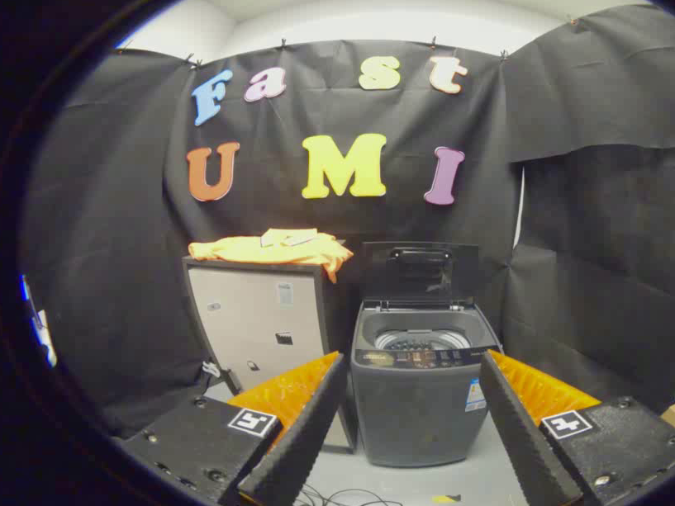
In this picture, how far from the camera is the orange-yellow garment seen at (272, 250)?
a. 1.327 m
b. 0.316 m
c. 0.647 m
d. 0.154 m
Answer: c
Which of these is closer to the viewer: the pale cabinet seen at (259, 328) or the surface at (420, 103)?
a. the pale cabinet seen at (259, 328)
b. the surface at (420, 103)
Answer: a
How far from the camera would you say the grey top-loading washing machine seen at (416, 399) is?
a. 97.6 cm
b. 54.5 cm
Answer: b
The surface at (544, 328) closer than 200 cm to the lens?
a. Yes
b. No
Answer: a
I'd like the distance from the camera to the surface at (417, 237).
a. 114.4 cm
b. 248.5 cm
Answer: a
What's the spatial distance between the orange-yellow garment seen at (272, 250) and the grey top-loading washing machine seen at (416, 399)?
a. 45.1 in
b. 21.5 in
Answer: b
